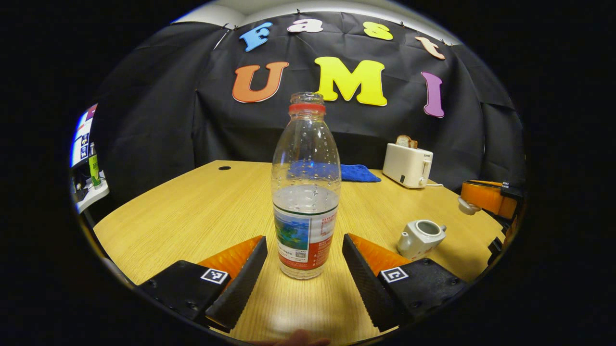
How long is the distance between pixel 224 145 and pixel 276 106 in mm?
343

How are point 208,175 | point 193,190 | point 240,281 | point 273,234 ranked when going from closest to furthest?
point 240,281, point 273,234, point 193,190, point 208,175

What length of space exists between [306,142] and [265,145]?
609 mm

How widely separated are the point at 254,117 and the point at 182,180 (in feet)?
1.43

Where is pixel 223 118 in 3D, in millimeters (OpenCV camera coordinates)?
(-416, -325, 633)

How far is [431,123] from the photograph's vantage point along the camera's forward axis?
54.8 centimetres

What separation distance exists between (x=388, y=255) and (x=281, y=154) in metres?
0.12

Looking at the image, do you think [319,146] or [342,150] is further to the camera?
[342,150]

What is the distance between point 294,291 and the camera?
0.405 feet

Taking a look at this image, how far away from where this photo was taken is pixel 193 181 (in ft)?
1.29

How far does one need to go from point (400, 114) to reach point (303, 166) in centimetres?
69.3

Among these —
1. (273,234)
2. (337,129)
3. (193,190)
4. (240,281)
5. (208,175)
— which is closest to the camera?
(240,281)

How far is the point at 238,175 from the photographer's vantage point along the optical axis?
0.49m

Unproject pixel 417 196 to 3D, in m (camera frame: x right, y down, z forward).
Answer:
(0.347, 0.071, 0.392)

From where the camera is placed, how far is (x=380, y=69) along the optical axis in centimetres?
48.9

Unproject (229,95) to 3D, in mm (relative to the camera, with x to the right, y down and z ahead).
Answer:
(-389, -460, 600)

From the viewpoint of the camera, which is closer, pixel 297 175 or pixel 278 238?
pixel 297 175

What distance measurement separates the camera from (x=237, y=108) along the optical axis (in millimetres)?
617

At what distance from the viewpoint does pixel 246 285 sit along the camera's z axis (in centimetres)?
7.3

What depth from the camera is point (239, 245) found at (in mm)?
113

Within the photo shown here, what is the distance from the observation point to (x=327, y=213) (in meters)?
0.11

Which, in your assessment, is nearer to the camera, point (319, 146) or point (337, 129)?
point (319, 146)

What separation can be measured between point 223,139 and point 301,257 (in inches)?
29.72
